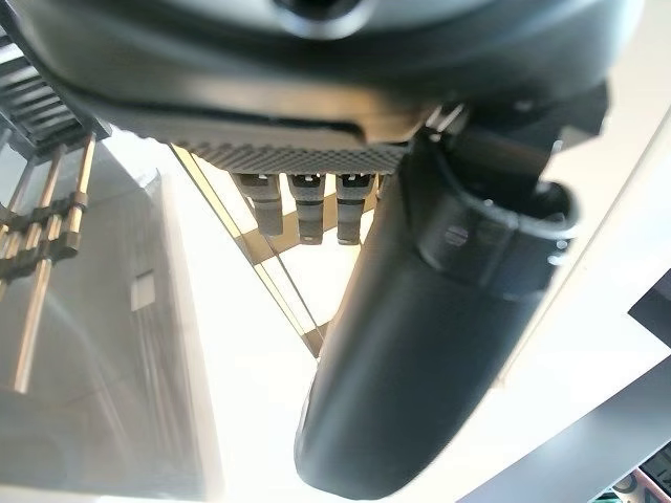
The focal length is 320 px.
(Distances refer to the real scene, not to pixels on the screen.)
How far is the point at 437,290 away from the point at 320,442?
0.054 metres

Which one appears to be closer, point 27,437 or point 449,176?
point 449,176

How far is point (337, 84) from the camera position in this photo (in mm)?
46

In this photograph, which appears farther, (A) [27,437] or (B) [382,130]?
(A) [27,437]

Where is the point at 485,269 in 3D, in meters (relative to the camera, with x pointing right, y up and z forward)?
(0.022, -0.001, 0.052)

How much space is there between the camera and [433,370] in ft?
0.210

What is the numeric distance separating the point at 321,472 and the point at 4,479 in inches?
3.70

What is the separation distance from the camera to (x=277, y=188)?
0.127 metres

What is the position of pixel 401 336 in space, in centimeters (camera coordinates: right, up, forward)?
(1.0, -1.4, 6.2)

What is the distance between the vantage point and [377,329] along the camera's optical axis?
6.3cm

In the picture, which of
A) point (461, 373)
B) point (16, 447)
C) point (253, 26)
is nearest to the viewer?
point (253, 26)

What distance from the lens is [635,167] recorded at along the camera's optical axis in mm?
634

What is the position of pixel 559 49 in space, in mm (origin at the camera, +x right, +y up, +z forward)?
(28, 29, 43)

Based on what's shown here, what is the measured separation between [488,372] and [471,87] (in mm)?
51

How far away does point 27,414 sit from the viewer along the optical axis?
0.461 feet

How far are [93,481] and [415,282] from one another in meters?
0.160

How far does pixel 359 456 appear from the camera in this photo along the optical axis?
0.261 feet

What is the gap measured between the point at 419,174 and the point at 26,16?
0.198 ft

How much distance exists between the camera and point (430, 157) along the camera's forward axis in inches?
2.15

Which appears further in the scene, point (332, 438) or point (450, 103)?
point (332, 438)

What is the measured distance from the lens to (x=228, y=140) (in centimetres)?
6.0

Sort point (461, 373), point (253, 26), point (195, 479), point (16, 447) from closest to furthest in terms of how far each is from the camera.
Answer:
point (253, 26) < point (461, 373) < point (16, 447) < point (195, 479)

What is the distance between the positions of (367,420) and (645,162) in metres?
0.818
